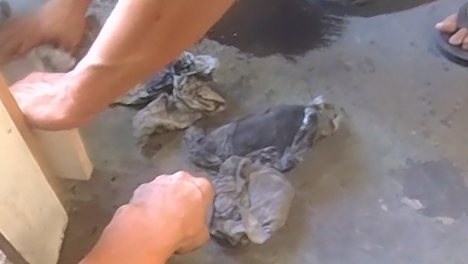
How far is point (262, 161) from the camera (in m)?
0.625
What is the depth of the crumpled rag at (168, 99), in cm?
71.7
